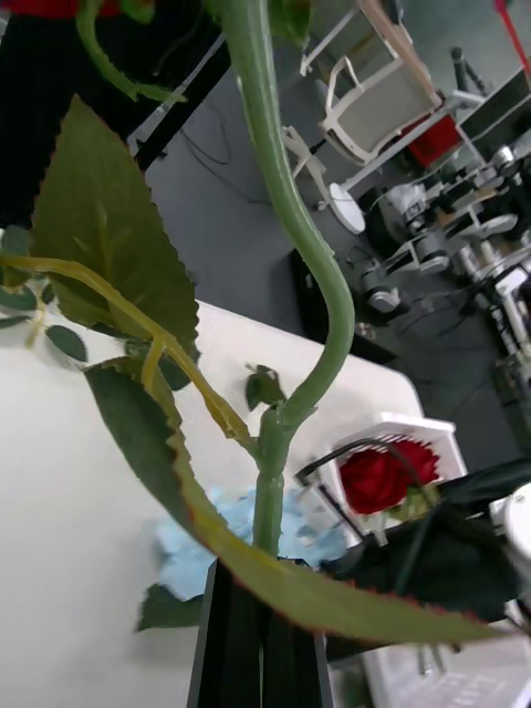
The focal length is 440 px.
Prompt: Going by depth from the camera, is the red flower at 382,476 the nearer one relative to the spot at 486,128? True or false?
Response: True

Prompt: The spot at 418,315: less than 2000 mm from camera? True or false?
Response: False

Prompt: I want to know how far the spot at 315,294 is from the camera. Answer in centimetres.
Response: 228.7 cm

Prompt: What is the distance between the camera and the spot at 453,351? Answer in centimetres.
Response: 396.3 cm

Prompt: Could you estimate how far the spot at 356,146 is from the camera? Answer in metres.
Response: 2.848 m

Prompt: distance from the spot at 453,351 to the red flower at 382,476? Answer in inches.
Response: 146.2 in

